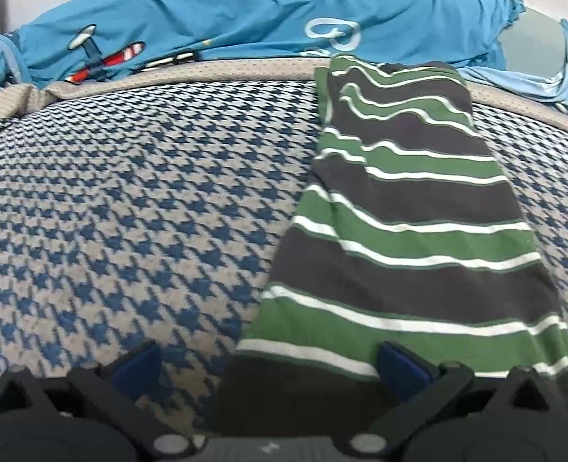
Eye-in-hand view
What's the length of the vector from point <522, 192> to point <352, 216>? Give it in inches. A rough figure will do. Spell it out.
=> Seven inches
Measure how far point <351, 148> and point <323, 181> are from each other. Give it in inches. A rough figure will do. Spell it out.
=> Two inches
Which one is more distant from the lens: point <323, 181> or point <321, 287>?
=> Point <323, 181>
Which of point <433, 125> and point <352, 216> is at the front, depth-wise?
=> Point <352, 216>
Which object has the greater depth, point <398, 35> or point <522, 192>?
=> Point <398, 35>
Between point <398, 35> and point <321, 287>, how far is it? Give it in inches. A rough figure will do. Spell it out.
=> Fifteen inches
I need to know: is point <351, 148> over 4 inches from the camera?
=> Yes
